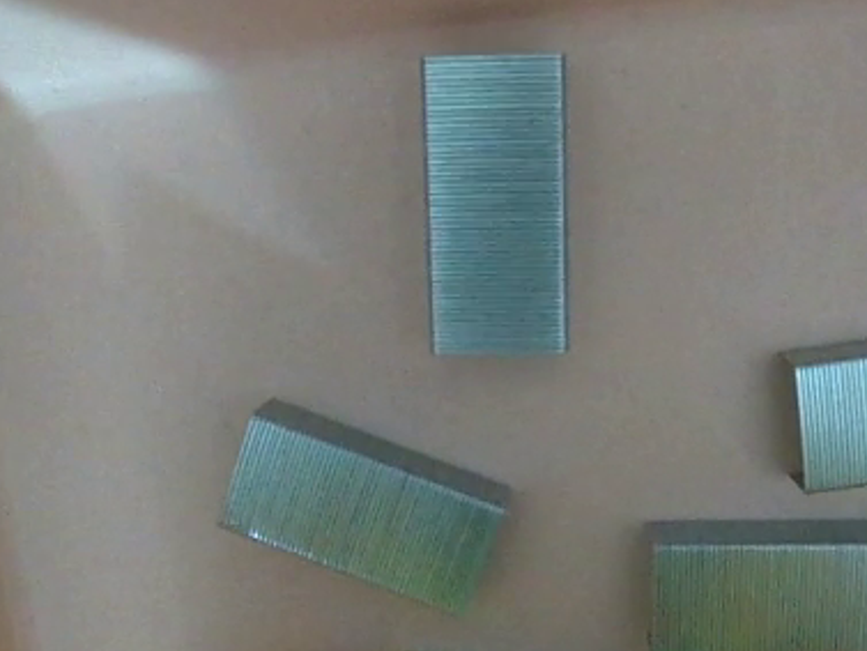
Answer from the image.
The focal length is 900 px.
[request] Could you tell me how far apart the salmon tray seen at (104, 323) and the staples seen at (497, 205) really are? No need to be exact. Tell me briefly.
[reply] My estimate is 4 centimeters.
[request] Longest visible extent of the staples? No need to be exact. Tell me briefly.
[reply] Maybe 3 centimeters.
